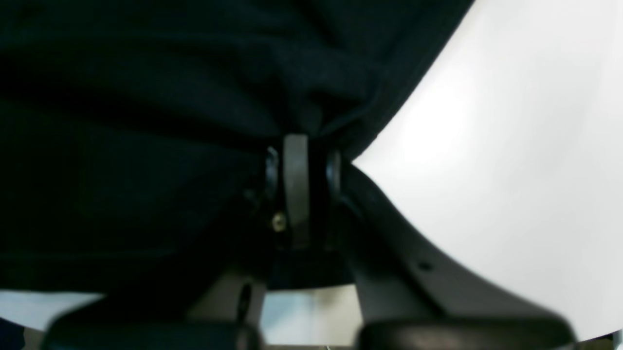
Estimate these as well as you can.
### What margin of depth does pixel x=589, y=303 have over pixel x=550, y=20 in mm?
29

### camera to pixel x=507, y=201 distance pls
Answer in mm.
137

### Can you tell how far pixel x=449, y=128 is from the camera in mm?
127

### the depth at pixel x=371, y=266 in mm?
72

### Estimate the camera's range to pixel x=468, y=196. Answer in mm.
134

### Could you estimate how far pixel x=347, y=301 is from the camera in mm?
131

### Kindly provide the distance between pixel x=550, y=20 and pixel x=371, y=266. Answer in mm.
149

